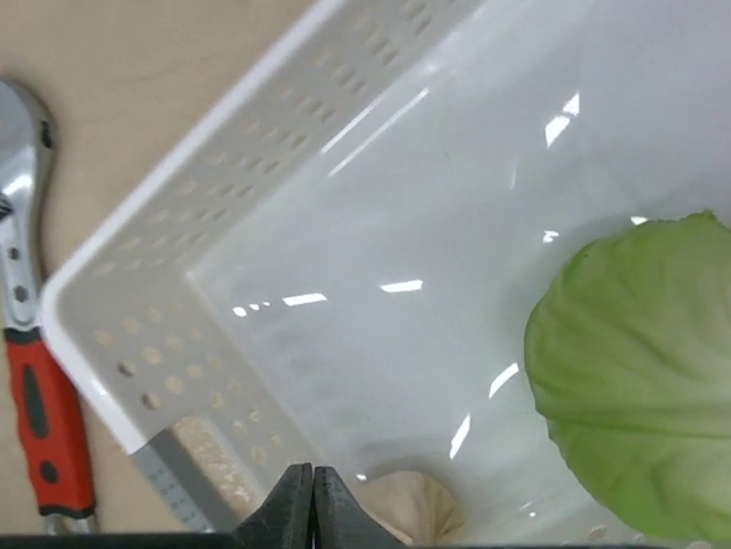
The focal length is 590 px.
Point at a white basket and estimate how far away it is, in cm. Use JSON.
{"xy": [296, 294], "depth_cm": 26.3}
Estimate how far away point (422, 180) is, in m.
0.236
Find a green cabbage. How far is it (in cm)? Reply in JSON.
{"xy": [706, 331], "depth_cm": 13.9}
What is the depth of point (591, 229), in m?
0.223
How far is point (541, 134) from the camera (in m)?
0.220
